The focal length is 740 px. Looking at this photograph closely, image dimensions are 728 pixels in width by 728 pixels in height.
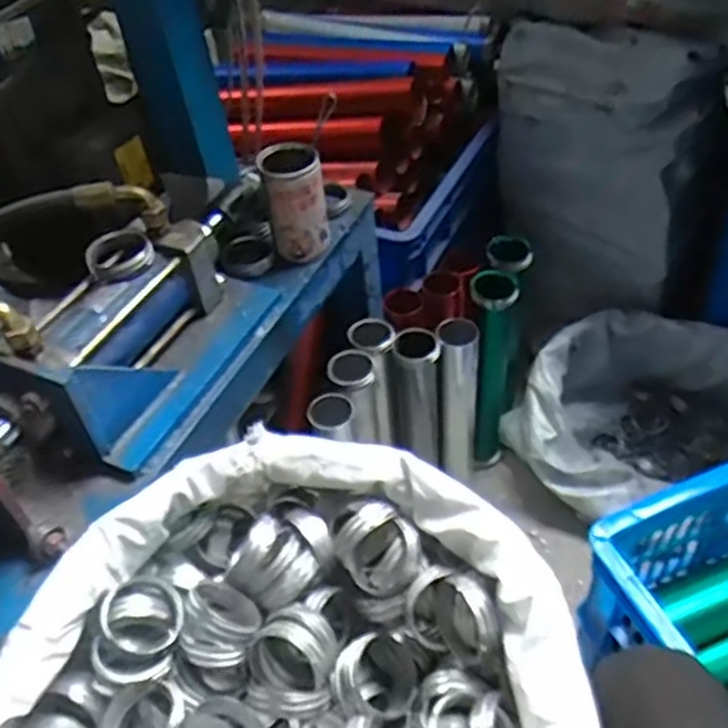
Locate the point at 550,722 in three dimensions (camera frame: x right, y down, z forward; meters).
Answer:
(0.110, 0.212, 0.436)

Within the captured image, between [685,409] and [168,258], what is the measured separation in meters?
0.851

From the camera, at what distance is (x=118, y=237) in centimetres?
69.6

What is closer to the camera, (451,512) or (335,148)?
(451,512)

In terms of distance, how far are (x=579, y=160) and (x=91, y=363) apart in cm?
81.6

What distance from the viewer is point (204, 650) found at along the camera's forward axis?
533 mm

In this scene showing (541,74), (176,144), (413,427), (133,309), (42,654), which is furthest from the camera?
(541,74)

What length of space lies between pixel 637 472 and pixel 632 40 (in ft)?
2.030

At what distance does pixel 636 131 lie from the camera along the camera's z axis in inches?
41.50

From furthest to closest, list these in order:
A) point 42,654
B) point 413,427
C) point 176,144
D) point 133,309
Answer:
point 413,427, point 176,144, point 133,309, point 42,654

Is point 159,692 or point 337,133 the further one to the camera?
point 337,133

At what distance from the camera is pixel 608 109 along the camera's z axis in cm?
107.8

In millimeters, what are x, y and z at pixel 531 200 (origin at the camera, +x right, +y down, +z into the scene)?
(277, -271, 1223)

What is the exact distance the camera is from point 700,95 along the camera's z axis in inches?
39.18

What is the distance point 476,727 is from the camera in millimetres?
465

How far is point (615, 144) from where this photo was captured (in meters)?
1.084

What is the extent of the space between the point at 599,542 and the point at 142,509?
15.72 inches

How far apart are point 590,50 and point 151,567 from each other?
0.916 m

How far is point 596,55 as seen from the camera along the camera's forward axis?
1.058 meters

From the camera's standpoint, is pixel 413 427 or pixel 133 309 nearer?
pixel 133 309

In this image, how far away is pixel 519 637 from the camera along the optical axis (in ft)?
1.561

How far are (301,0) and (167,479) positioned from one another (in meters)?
1.296

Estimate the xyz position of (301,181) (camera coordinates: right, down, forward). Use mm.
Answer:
(-63, -186, 753)
